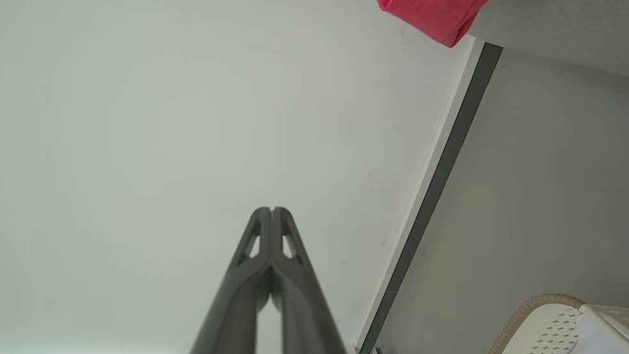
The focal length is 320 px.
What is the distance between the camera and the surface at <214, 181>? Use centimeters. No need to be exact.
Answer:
I'd say 69 cm.
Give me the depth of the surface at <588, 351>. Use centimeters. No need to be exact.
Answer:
Somewhere near 41 cm.
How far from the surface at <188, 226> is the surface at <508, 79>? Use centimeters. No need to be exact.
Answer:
About 75 cm apart.
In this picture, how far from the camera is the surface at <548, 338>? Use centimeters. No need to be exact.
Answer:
Estimated at 43 cm.
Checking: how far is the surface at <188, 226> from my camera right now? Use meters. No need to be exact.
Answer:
About 0.73 m.
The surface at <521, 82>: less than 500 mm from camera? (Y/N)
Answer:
N
